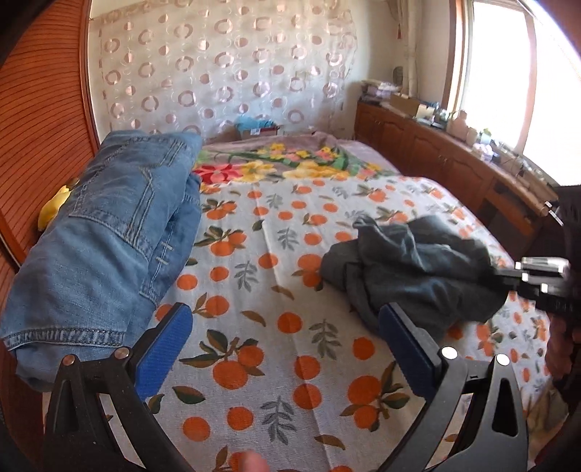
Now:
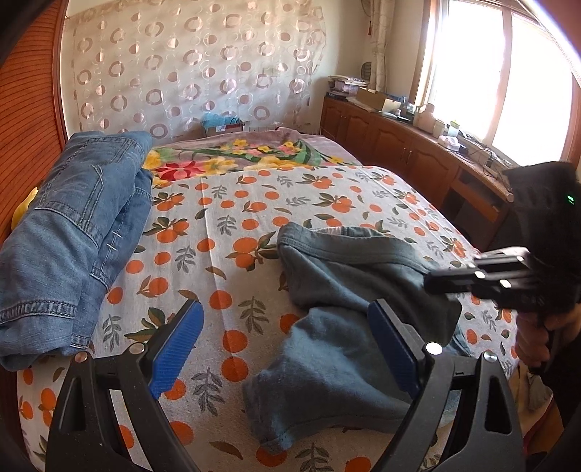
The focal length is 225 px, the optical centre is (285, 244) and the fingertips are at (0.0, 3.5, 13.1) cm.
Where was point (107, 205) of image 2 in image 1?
[158, 214]
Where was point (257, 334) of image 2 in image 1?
[330, 360]
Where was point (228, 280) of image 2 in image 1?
[296, 301]
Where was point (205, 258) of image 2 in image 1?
[268, 276]
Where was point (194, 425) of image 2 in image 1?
[263, 455]
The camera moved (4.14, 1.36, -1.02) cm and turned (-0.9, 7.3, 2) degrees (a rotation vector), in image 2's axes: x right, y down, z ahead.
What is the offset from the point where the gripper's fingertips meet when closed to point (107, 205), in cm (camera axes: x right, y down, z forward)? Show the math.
Same point in image 1: (158, 214)
Lens distortion: too large to triangulate
Estimated depth: about 16.5 cm
Right of the camera: about -17.2 cm
Down from the camera: about -3.8 cm
From the fingertips = (right, down, depth) - fingertips = (-17.2, -3.8, 16.5) - (0.0, 3.5, 13.1) = (-17.2, -7.3, 3.4) cm
Would closing now pinch that exact spot? no
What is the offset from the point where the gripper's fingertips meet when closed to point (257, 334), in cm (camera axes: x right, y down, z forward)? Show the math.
Same point in image 1: (330, 360)
Lens distortion: too large to triangulate
Estimated depth: about 17.5 cm
Right of the camera: about -2.3 cm
Down from the camera: about 7.5 cm
From the fingertips = (right, down, depth) - fingertips = (-2.3, 7.5, 17.5) - (0.0, 3.5, 13.1) = (-2.3, 4.0, 4.4) cm
Would closing now pinch that exact spot? no
